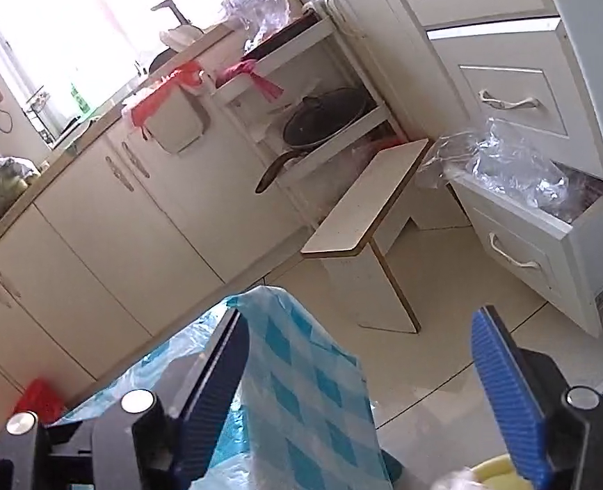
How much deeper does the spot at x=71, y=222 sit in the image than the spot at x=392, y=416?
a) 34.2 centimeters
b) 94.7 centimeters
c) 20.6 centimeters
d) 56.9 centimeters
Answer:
d
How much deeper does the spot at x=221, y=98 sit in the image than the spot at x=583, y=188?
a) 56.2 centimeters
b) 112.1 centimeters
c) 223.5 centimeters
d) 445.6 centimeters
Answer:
a
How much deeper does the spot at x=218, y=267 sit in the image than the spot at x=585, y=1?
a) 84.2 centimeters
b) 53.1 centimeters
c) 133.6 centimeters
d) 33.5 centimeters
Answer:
c
